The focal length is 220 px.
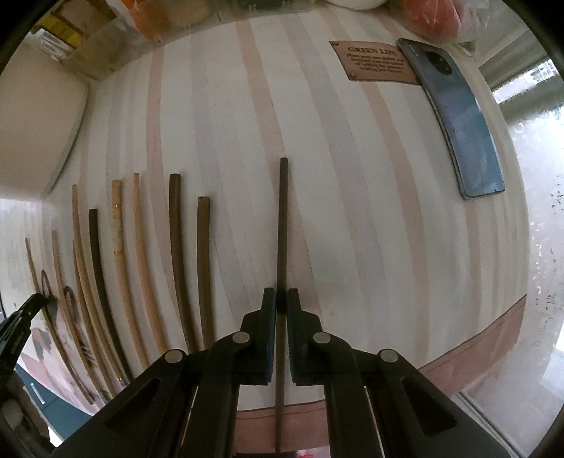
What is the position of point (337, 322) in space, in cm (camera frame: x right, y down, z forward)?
(3.4, 5.1, 12.4)

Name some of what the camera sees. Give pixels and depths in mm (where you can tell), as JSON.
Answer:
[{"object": "table", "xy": [352, 211], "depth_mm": 120}, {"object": "dark brown chopstick", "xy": [282, 226], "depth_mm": 121}, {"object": "shiny blue phone", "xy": [458, 119]}]

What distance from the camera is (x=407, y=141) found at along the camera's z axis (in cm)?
11.6

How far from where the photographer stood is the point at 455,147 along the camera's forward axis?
111 mm

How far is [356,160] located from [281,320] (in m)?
0.105

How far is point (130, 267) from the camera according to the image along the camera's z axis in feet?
0.410

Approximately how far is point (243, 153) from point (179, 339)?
0.425 feet

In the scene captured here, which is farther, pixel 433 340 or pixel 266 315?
pixel 433 340

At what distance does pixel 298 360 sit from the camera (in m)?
0.066

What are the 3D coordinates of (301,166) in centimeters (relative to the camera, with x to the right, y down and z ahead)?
(1.1, -4.2, 11.9)

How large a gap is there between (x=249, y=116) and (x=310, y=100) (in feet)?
0.131

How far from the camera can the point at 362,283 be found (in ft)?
0.400

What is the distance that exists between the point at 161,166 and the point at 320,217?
0.348 ft

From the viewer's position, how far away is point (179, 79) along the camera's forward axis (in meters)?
0.117

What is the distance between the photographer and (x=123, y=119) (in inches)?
4.70

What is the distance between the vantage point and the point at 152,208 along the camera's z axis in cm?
12.3

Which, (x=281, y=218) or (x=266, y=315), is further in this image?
(x=281, y=218)
